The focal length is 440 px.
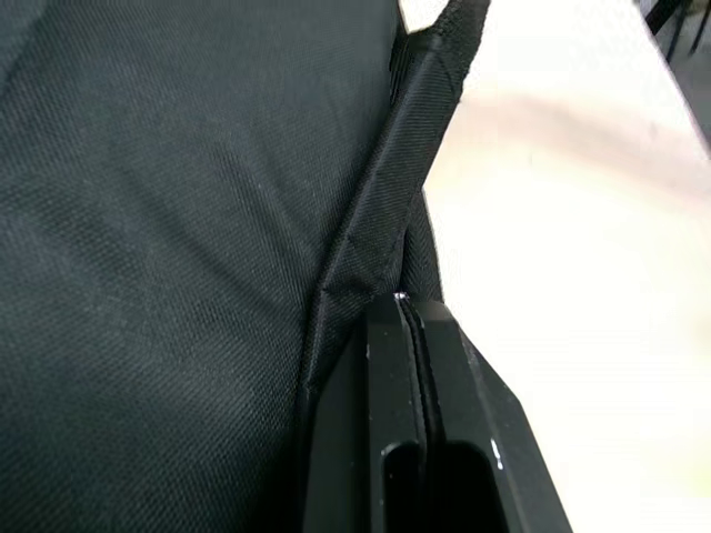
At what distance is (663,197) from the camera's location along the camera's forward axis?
17.7 centimetres

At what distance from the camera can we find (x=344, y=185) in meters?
0.10

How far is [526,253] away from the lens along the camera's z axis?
0.14 metres

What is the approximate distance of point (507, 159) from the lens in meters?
0.16

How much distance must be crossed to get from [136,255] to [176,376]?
2.1 cm

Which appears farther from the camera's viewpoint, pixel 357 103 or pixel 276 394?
pixel 357 103

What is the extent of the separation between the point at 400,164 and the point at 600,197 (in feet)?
0.34

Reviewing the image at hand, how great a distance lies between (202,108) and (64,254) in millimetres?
40

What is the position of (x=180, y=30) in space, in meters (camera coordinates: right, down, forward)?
(-0.037, -0.050, 0.092)

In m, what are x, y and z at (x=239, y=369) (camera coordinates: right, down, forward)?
(-0.019, 0.018, 0.074)

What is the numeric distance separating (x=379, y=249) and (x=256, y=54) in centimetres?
5.4

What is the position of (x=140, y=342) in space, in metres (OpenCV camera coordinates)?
(-0.033, 0.012, 0.067)

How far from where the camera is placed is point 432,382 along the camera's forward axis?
6.4 cm

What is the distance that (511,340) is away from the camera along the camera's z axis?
11.3 cm

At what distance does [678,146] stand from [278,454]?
23.4cm

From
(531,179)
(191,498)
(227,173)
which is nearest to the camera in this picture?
(191,498)

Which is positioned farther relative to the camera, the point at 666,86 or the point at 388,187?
the point at 666,86

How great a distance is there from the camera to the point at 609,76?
0.24 meters

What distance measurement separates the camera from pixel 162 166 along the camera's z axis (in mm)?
80

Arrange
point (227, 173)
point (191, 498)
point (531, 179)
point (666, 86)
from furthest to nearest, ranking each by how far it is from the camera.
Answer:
point (666, 86) → point (531, 179) → point (227, 173) → point (191, 498)

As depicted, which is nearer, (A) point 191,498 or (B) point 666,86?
(A) point 191,498

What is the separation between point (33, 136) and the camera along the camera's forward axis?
6.8 cm
